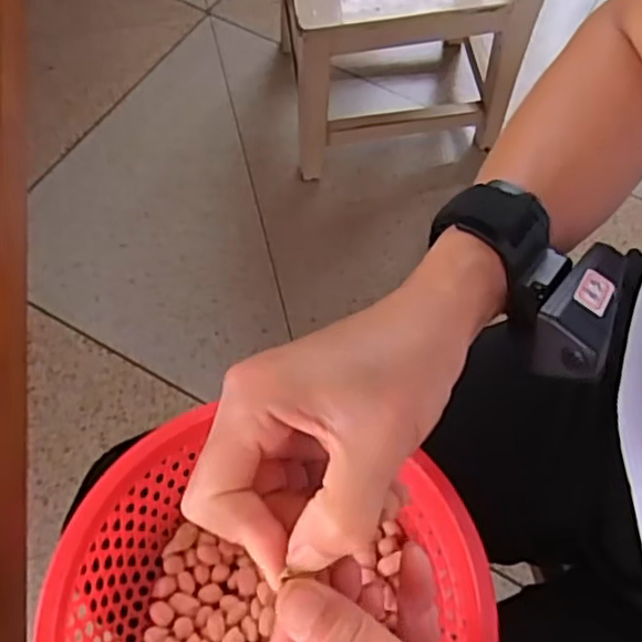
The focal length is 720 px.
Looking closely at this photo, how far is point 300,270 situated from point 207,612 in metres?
0.647

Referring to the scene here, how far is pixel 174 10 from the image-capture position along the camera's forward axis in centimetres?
120.4

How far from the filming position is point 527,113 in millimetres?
349

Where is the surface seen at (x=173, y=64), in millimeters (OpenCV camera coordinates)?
(-236, -418, 1144)

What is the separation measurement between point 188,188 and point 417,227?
337mm

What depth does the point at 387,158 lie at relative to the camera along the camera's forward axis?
3.471ft

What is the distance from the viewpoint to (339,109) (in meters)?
1.160

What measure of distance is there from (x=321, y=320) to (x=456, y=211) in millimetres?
633

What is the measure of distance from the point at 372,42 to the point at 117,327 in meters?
0.479

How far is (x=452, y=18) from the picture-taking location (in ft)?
2.660

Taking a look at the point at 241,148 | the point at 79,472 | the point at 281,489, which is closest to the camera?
the point at 281,489

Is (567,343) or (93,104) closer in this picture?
(567,343)

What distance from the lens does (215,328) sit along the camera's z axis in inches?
37.09

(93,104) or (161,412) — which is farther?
(93,104)

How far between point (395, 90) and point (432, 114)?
7.94 inches

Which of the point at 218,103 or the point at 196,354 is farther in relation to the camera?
the point at 218,103

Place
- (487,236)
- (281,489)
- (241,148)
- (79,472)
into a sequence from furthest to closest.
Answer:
(241,148)
(79,472)
(487,236)
(281,489)

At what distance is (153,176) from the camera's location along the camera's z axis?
106.4cm

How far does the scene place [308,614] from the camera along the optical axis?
0.816ft

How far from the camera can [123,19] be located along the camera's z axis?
119.9cm

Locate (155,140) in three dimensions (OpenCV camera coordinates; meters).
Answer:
(-0.248, -0.280, 1.091)

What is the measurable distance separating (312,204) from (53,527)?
513 millimetres

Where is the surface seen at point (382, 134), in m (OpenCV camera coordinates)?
(0.089, -0.272, 1.008)
